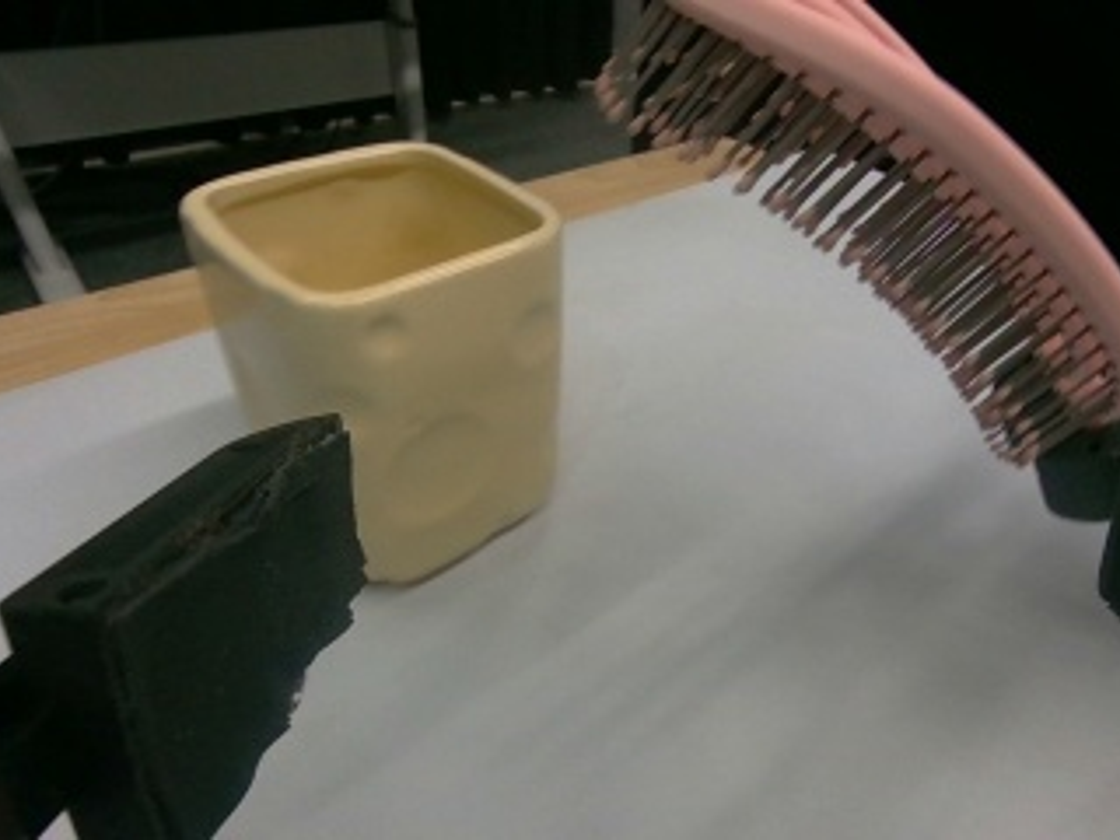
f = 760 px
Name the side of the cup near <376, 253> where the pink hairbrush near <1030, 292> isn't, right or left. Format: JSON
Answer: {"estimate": "left"}
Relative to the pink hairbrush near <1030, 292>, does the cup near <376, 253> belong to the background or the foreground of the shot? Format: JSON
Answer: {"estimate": "the background"}
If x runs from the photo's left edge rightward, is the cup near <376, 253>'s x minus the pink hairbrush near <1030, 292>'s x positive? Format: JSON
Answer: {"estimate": "no"}
